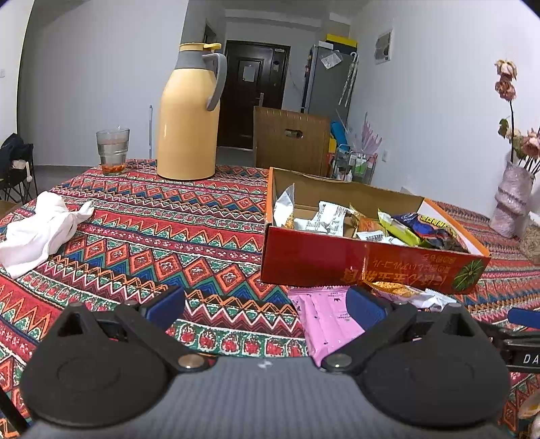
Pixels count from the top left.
Order the yellow thermos jug at [191, 113] and pixel [162, 399] by distance to the camera: which is closest?
A: the yellow thermos jug at [191, 113]
B: pixel [162, 399]

B: pixel [162, 399]

Is pixel [299, 9] out past 200 inches from the camera?
A: Yes
B: No

B: No

How far from the camera would you say pixel [206, 165] is?
A: 21.3 inches
B: 35.8 inches

A: 21.3 inches

Depth-wise, pixel [254, 53] or pixel [371, 196]: which comes first?
A: pixel [371, 196]
B: pixel [254, 53]

A: pixel [371, 196]

Tell me the distance from the viewpoint to pixel [394, 229].
A: 25.9 inches
B: 44.3 inches
C: 15.2 inches

C: 15.2 inches

